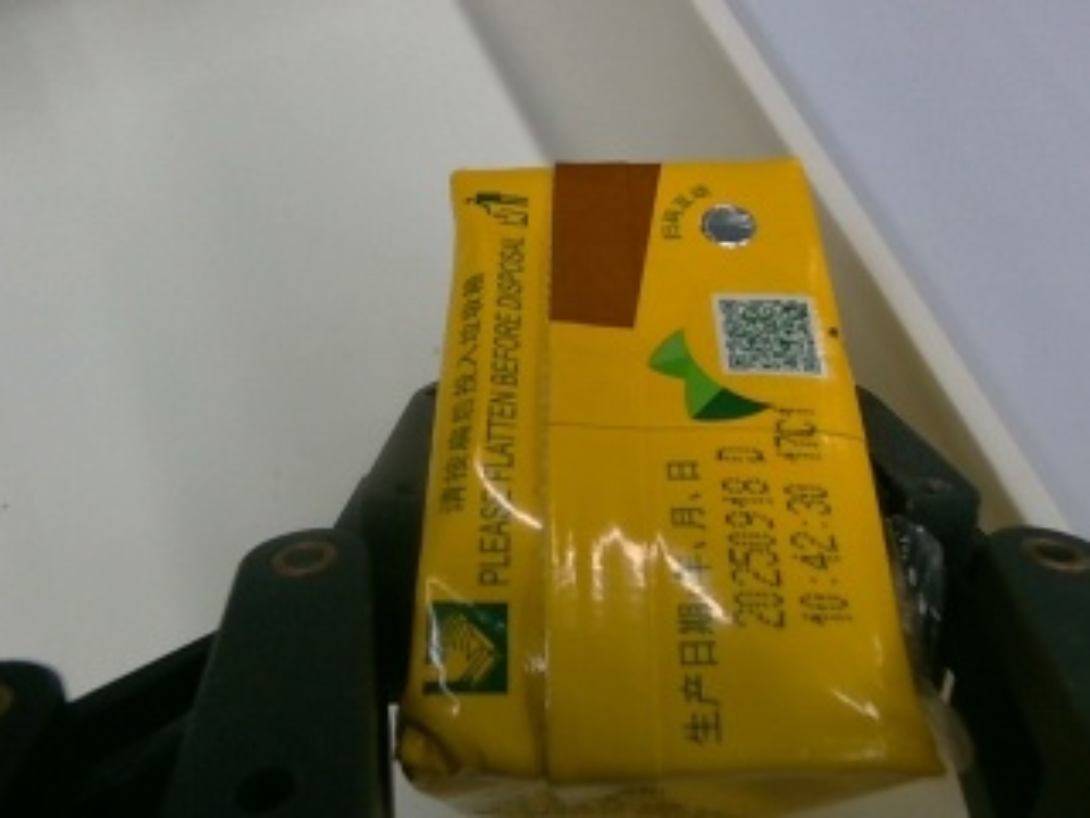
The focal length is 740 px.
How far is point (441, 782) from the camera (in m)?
0.065
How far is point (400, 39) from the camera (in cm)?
21.4
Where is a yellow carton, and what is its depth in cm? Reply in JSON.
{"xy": [659, 652], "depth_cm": 6.7}
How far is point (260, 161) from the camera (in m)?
0.203
